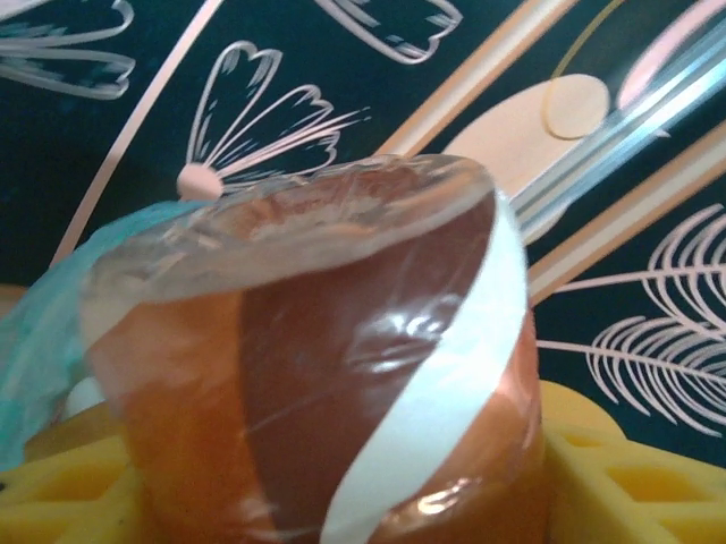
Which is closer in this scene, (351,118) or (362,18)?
(362,18)

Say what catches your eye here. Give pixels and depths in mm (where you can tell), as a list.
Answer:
- brown bottle [340,374]: 56 mm
- blue bag [34,330]

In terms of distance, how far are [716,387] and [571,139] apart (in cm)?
30.6

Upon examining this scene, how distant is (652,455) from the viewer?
7.2 cm

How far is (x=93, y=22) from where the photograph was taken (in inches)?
8.32

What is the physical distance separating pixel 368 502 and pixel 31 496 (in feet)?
0.153

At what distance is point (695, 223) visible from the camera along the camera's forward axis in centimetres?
48.7

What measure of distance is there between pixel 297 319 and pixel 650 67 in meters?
0.562

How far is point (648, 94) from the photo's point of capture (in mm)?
496

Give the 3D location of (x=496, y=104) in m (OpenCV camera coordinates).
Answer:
(0.122, -0.153, 0.402)

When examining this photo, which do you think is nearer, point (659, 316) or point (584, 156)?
point (659, 316)

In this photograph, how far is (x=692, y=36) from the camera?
45.3 cm

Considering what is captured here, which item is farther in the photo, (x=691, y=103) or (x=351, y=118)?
(x=691, y=103)

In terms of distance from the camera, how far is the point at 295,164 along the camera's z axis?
0.349 meters

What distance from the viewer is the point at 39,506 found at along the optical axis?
59 millimetres

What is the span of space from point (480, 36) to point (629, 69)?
225 mm

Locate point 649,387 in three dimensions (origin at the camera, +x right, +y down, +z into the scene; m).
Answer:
(0.323, 0.126, 0.497)

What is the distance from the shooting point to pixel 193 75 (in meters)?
0.254
